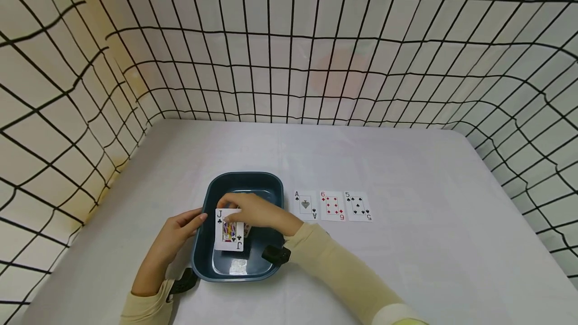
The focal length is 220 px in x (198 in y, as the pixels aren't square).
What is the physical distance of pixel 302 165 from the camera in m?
0.607

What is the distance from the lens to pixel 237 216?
38.7 cm

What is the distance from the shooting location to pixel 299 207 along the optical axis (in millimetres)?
517

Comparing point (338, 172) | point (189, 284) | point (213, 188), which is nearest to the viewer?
point (189, 284)

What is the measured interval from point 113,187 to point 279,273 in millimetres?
454

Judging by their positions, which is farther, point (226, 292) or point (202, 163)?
point (202, 163)

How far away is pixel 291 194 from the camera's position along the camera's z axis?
54.2cm

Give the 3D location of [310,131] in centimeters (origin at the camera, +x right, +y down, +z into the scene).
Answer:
(8.4, -11.4, 70.0)

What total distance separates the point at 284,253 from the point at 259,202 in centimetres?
10.2

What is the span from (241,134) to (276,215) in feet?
1.276

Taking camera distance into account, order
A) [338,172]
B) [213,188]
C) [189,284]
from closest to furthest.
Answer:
[189,284] → [213,188] → [338,172]

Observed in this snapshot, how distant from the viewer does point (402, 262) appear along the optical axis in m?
0.440

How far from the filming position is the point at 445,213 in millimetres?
509

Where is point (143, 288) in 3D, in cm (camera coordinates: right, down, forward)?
(-21.6, 21.4, 33.5)

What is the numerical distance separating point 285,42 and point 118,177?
0.557m

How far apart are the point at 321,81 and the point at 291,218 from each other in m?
0.434

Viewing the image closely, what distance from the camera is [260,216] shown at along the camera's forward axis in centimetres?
36.6

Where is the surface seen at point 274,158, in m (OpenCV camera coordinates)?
(-0.028, -0.015, 0.619)

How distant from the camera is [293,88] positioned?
0.621m

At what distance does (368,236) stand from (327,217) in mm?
96

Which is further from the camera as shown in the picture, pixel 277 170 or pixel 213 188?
pixel 277 170

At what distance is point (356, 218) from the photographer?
50.3cm

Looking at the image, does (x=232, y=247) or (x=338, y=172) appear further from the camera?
(x=338, y=172)
